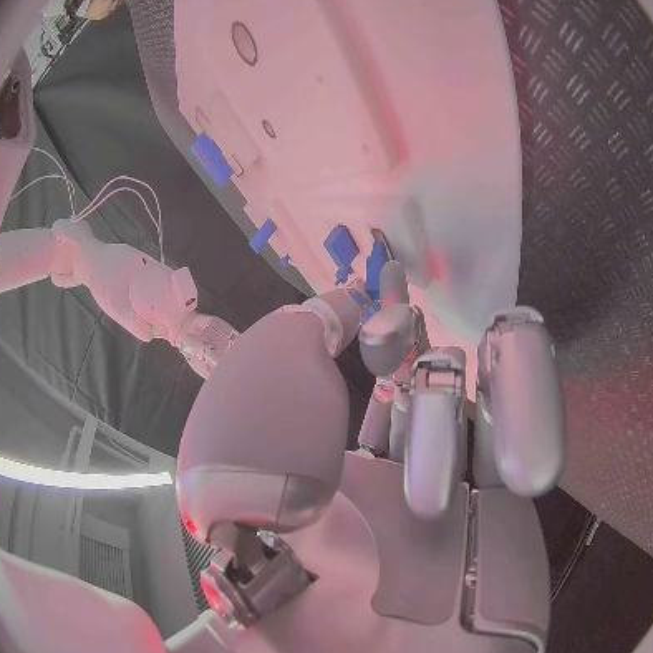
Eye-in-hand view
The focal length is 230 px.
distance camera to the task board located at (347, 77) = 0.064 m.
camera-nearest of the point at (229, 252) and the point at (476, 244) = The point at (476, 244).
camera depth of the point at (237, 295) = 1.200 m.
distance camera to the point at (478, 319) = 0.121 m.
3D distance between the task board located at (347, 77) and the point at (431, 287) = 0.112 m.
